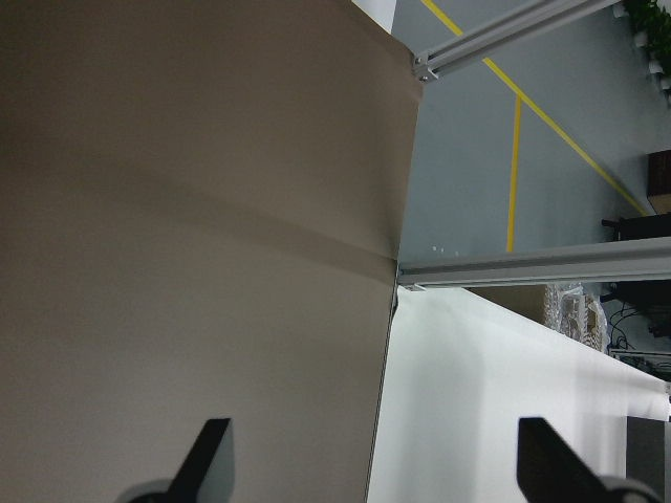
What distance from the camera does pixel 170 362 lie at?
0.431 m

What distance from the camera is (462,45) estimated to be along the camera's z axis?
0.647m

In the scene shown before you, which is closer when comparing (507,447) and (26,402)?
(26,402)

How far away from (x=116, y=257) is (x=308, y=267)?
208 mm

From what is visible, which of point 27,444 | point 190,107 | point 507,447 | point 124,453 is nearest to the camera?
point 27,444

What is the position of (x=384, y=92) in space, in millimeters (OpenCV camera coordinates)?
(68, -225, 693)

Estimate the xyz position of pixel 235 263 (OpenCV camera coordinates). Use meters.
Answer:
(-0.102, 0.014, 0.487)

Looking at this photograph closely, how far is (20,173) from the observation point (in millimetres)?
370

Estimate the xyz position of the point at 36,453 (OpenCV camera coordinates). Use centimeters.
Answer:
(-22.2, 15.0, 35.6)

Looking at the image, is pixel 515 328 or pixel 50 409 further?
pixel 515 328

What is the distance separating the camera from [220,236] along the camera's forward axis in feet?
1.577

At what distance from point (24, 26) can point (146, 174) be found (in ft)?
0.477

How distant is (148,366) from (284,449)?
0.173 meters

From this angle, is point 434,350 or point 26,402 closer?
point 26,402

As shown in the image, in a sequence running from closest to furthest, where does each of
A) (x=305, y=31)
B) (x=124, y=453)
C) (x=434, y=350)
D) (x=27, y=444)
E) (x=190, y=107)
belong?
(x=27, y=444) < (x=124, y=453) < (x=190, y=107) < (x=305, y=31) < (x=434, y=350)

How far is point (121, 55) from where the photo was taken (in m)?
0.440

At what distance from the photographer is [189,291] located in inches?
17.76

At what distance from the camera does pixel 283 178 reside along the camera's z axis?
0.545 meters

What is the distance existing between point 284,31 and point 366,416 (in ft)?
1.550

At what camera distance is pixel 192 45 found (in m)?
0.493

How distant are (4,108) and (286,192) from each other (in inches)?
10.55

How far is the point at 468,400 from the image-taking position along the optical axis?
75.4cm

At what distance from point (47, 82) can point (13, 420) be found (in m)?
0.265
